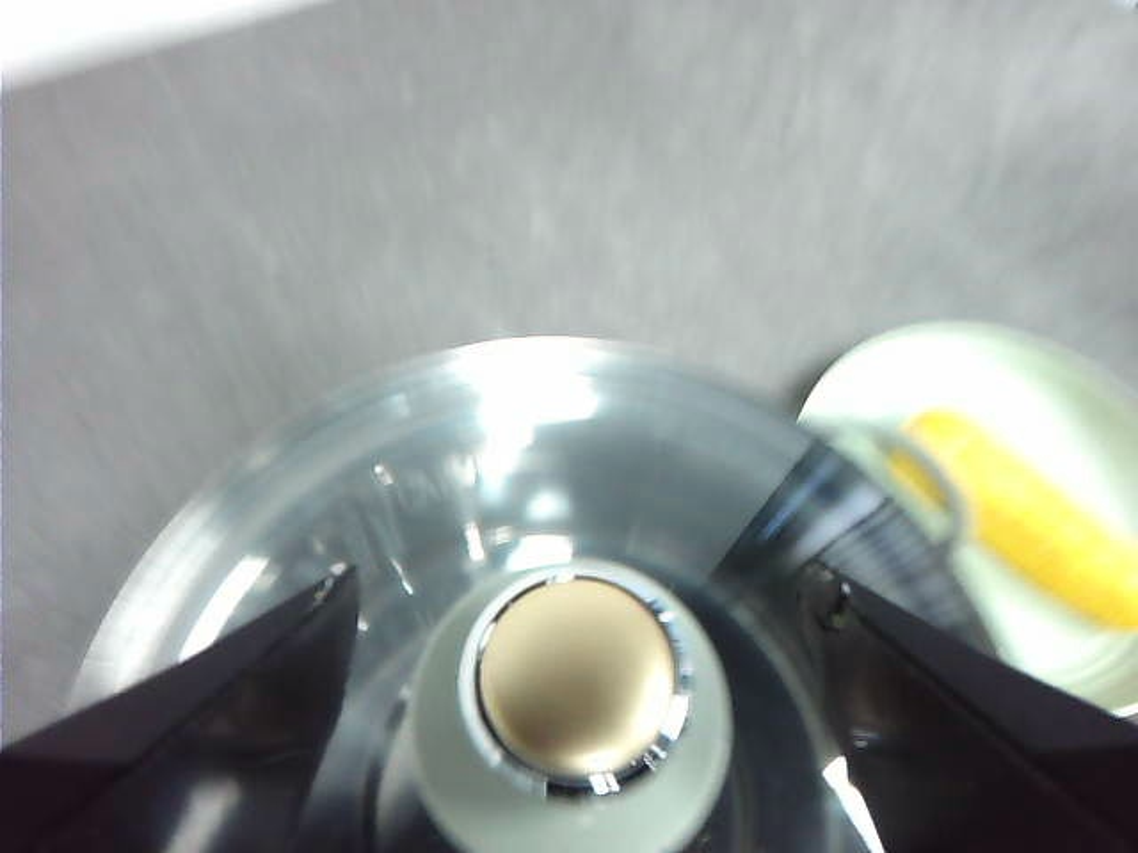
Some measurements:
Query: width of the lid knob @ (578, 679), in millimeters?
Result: It measures about 38mm.
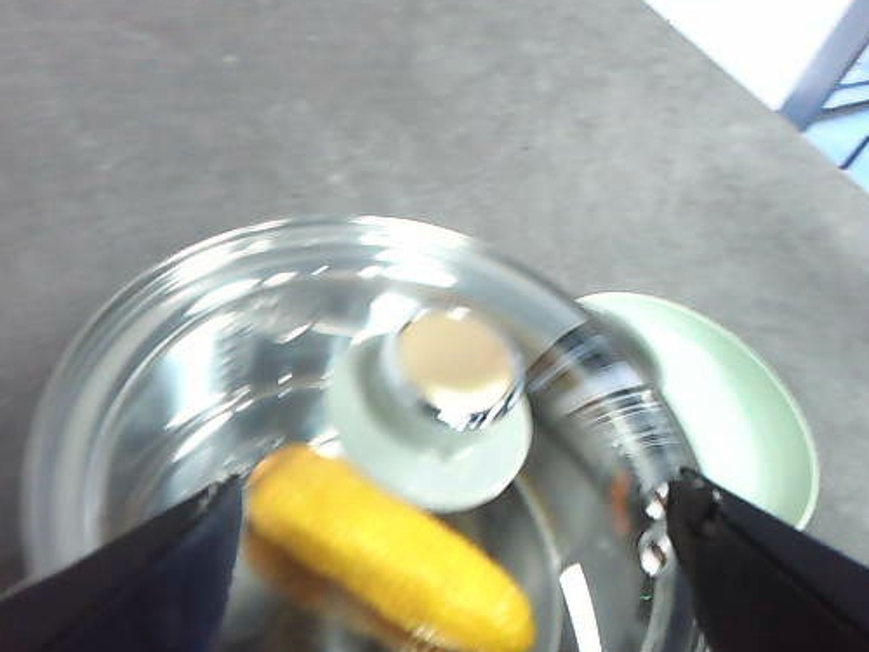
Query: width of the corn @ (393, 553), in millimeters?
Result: It measures about 36mm.
